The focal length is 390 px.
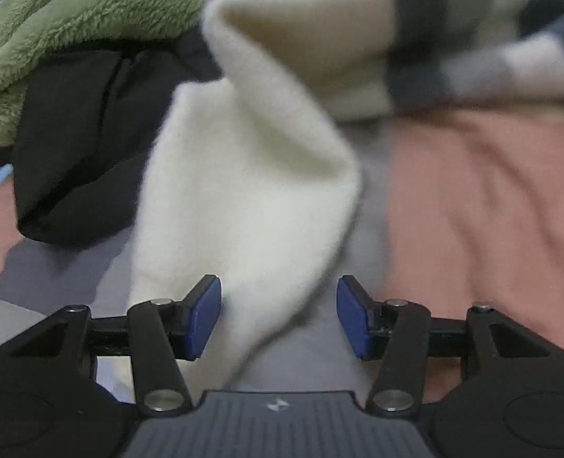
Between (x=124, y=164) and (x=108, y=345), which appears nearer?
(x=108, y=345)

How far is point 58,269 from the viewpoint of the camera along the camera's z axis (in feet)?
0.81

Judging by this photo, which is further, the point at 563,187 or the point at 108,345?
the point at 563,187

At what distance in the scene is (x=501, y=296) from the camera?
128 mm

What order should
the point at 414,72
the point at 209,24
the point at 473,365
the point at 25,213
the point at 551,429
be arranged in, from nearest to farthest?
the point at 551,429 → the point at 473,365 → the point at 209,24 → the point at 414,72 → the point at 25,213

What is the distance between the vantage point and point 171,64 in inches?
10.85

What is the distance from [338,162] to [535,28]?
146mm

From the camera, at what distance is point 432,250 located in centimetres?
15.6

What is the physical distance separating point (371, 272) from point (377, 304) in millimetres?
51

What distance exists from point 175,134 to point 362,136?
104 millimetres

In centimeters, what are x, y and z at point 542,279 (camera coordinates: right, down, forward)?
(10.0, 2.1, 12.5)

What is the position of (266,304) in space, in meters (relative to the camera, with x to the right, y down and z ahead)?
(-0.006, 0.031, 0.160)

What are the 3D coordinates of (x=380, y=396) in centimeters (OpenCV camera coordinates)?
(1.8, 3.1, 6.4)

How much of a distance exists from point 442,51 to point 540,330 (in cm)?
15.4

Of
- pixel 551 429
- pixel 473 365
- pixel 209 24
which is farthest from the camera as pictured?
pixel 209 24

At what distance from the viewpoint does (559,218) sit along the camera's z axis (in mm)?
135

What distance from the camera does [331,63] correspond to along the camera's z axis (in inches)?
7.36

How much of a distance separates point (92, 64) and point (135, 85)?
0.145ft

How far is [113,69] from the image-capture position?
261 mm

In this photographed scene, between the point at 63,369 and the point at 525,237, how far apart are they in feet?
0.53

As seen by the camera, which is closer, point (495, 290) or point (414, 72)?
point (495, 290)

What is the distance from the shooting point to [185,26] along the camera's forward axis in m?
0.29

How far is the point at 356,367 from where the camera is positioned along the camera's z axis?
0.14 meters
